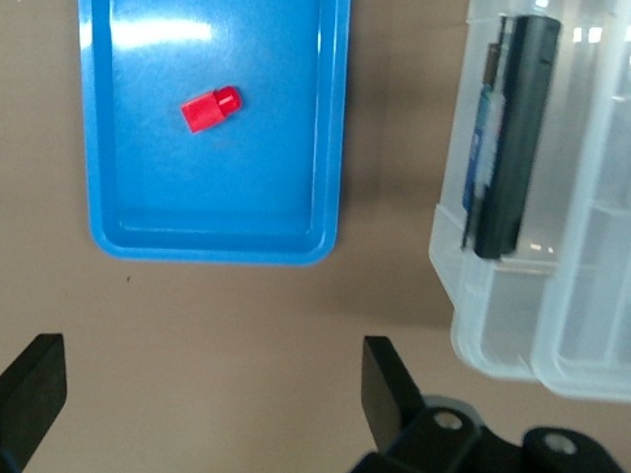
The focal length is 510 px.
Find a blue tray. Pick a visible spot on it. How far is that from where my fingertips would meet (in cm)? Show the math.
Where the fingertips would meet: at (213, 365), depth: about 16.4 cm
Blue tray: at (190, 13), depth: about 51.8 cm
Ahead = object depth - fingertip depth = 51.8 - 16.4 = 35.4 cm
Right of the fingertips: about -4.5 cm
Down from the fingertips: about -22.8 cm
Distance = sqrt(ahead^2 + right^2 + down^2) = sqrt(35.4^2 + (-4.5)^2 + (-22.8)^2) = 42.3 cm
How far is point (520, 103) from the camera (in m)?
0.35
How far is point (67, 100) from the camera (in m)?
0.54
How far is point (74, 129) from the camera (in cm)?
55.1
